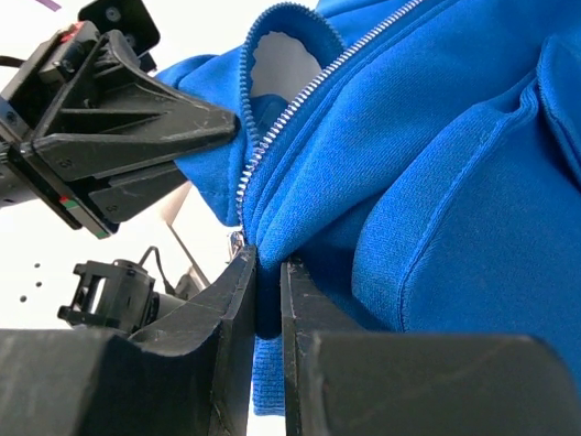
Need depth of the spot at (139, 58) from the camera. Tell me briefly. The depth is 27.6 cm.
Tell me the distance from the viewpoint to the zipper seen at (365, 46). Tell me briefly. Estimated at 15.1 cm.
The spot at (263, 157) is how far from the camera? Tell me briefly. Close to 13.8 cm.
distance camera the spot at (419, 180)
Tell me briefly. It's 13.1 cm away.
